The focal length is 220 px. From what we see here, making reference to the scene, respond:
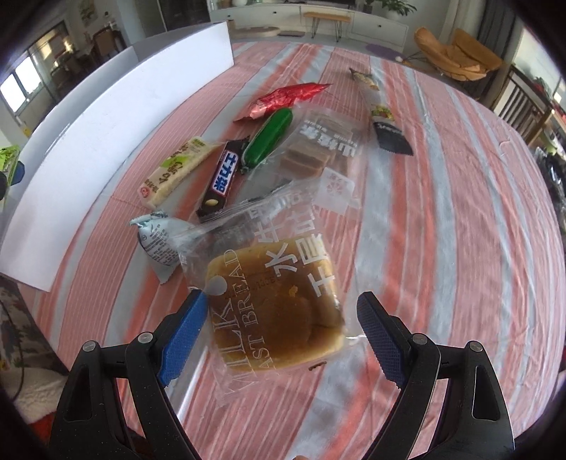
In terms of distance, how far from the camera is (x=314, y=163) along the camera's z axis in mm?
172

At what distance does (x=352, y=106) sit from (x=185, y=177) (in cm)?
22.7

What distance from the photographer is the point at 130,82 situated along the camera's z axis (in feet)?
0.547

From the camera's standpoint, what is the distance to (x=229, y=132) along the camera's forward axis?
0.228 metres

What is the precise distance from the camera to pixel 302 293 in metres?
0.105

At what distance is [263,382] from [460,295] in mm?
184

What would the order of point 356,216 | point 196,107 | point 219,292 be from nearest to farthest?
point 219,292 → point 356,216 → point 196,107

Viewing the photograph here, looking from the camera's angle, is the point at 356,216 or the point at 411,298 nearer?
the point at 411,298

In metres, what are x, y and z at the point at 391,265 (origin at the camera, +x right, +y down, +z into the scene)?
(0.091, 0.026, 0.160)

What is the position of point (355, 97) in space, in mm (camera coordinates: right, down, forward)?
(108, -195, 255)

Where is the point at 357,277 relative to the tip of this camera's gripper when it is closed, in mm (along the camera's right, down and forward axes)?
(58, -3, 28)

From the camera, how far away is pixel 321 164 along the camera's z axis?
171mm

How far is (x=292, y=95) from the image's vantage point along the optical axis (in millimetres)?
222

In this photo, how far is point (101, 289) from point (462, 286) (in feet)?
1.146

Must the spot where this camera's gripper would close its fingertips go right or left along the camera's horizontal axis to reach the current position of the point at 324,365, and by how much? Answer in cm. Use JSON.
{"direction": "right", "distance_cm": 3.1}

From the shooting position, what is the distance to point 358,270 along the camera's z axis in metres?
0.160

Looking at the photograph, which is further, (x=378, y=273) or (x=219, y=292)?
(x=378, y=273)

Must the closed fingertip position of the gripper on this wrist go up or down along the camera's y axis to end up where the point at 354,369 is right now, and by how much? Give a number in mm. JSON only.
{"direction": "down", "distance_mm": 62}

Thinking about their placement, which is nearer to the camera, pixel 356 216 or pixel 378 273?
pixel 378 273

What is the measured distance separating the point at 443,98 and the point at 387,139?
11.20 inches

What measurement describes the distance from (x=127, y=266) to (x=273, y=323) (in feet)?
0.513

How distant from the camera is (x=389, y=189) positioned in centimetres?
18.9

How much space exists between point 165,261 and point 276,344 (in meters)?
0.105

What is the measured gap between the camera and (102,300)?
15.4 centimetres

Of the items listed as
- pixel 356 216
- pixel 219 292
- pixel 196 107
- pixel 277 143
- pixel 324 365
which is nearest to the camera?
pixel 219 292

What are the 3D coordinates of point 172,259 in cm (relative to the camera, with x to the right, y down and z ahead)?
(-8.2, 1.9, 15.0)

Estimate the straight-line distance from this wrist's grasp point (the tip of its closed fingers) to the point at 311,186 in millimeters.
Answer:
87
